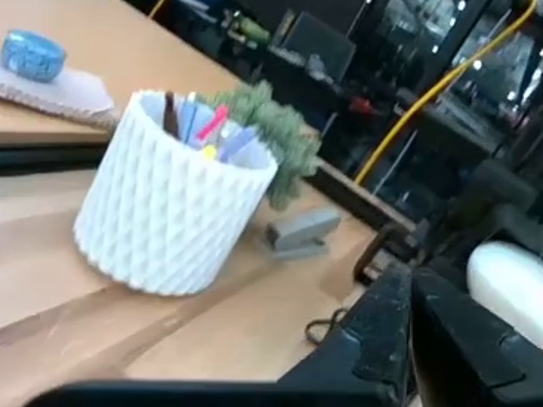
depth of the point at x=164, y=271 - 36.7cm
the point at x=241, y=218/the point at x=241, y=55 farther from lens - the point at x=241, y=55
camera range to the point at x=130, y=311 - 35.7cm
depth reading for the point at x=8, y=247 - 36.1cm
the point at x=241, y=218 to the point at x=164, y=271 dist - 6.8cm
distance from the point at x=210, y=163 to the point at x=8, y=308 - 14.9cm
